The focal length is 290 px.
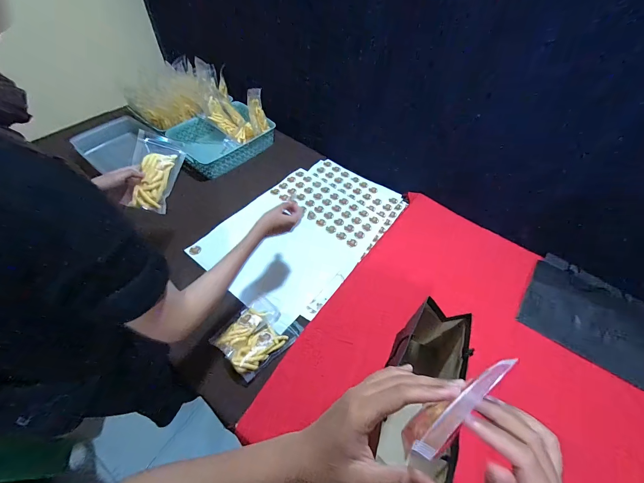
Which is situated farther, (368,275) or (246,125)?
(246,125)

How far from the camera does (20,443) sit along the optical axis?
742mm

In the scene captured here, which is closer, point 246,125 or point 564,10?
point 564,10

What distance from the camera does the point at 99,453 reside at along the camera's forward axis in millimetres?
1139

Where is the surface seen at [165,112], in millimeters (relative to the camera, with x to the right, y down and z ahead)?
(-529, -436, 998)

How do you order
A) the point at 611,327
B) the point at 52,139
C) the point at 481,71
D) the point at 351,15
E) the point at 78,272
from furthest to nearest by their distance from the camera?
the point at 52,139 → the point at 351,15 → the point at 481,71 → the point at 611,327 → the point at 78,272

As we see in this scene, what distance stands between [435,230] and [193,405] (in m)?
1.193

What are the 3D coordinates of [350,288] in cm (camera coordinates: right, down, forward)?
(7.3, 12.2, 76.7)

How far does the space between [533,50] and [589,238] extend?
1.652 ft

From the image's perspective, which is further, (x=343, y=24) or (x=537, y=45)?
(x=343, y=24)

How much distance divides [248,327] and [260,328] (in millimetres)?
27

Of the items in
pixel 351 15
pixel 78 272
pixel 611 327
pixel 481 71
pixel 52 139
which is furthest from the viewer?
pixel 52 139

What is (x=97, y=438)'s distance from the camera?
1.150 meters

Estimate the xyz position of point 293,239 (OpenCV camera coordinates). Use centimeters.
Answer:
(-8.4, -0.6, 86.3)

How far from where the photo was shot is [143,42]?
4.884 ft

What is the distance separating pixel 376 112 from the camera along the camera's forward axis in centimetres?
101.4

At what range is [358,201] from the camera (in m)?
0.967

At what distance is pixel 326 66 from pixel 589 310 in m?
1.043

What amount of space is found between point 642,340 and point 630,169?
399 mm

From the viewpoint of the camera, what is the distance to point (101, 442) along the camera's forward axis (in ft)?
3.780

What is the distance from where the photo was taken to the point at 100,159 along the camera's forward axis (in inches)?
40.52

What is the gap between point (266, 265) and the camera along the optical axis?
801mm

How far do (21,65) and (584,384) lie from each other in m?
1.820
